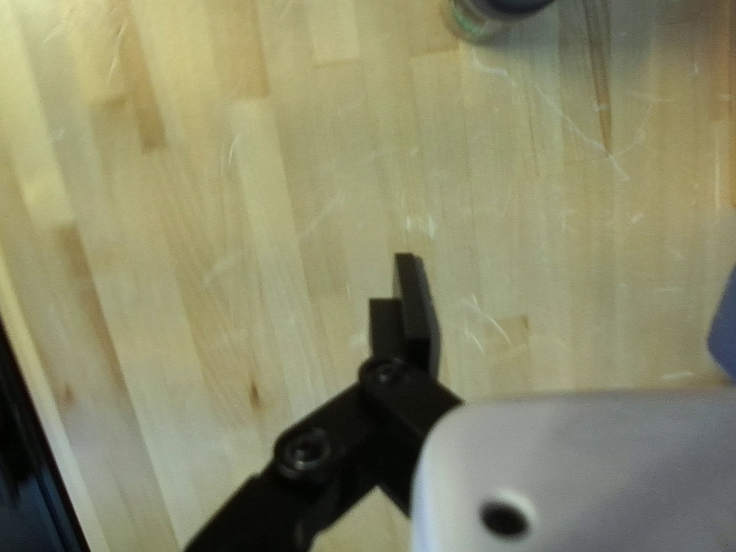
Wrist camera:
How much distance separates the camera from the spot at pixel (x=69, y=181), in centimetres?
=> 33.7
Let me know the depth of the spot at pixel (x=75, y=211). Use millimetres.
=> 343
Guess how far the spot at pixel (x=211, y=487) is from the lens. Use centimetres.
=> 40.6
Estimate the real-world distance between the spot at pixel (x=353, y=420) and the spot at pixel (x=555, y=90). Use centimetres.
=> 27.6
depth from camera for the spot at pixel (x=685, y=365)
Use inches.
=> 14.4
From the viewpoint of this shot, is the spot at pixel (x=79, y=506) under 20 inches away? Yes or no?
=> yes
